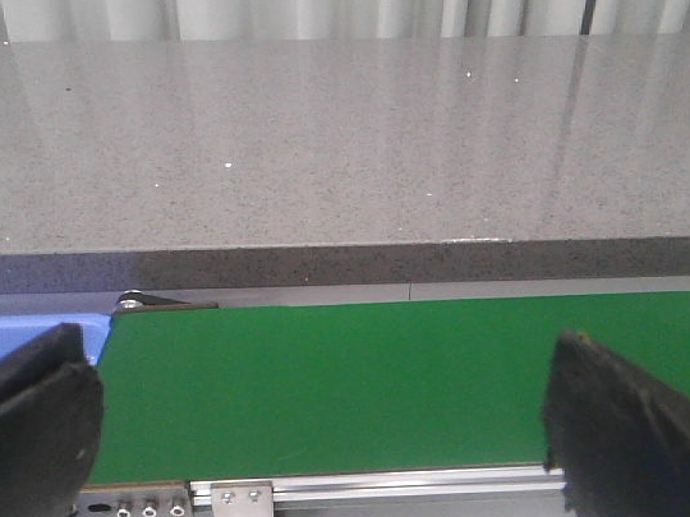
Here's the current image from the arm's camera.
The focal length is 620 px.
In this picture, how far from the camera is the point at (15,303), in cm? 51.5 cm
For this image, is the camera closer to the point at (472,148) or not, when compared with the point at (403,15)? yes
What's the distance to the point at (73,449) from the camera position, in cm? 8.8 cm
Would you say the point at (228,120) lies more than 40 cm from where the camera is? yes
